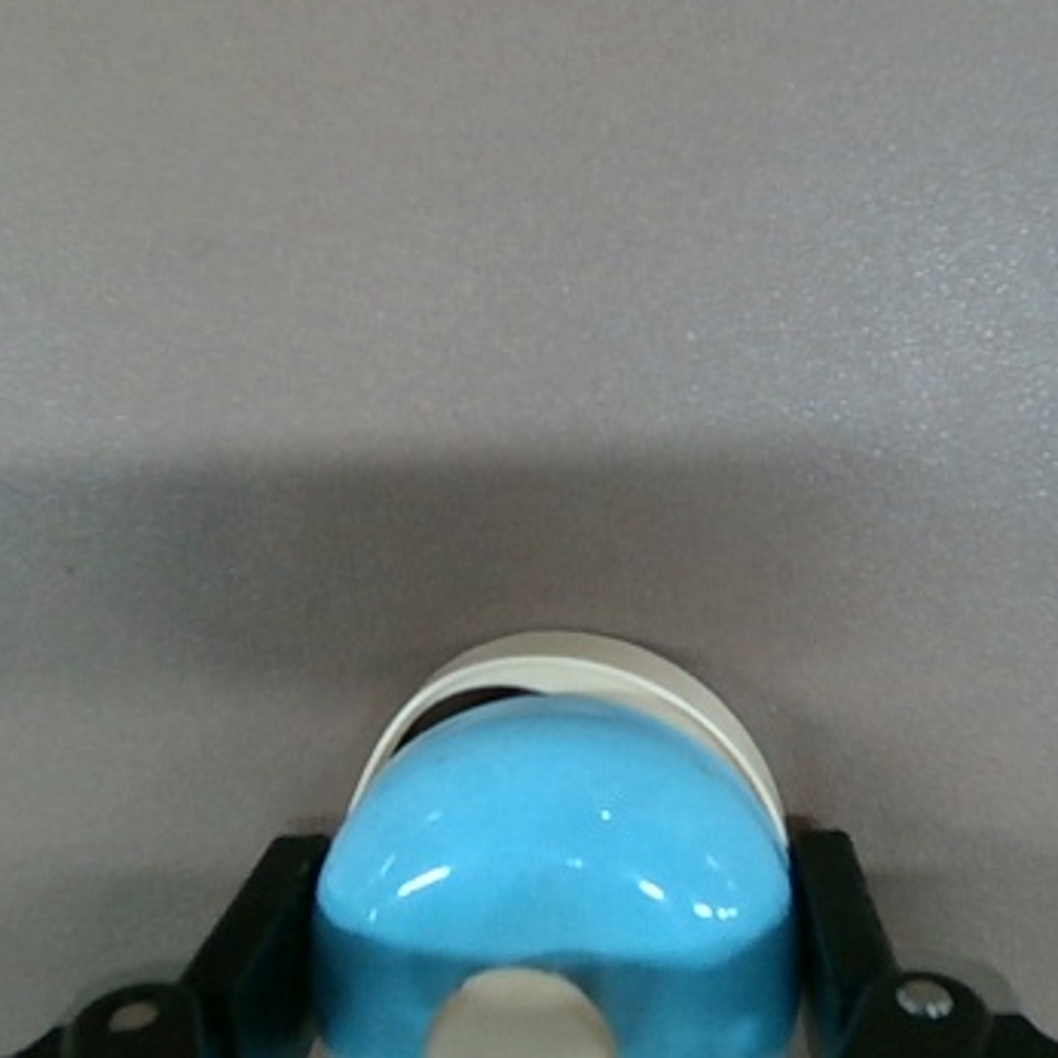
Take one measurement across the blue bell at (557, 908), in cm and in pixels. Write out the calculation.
Real span: about 5.1 cm
Endpoints: (319, 908), (790, 908)
Apparent span = 790 - 319 = 471 px
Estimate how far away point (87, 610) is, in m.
0.161
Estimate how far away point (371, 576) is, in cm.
15.8
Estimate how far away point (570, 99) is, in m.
0.156
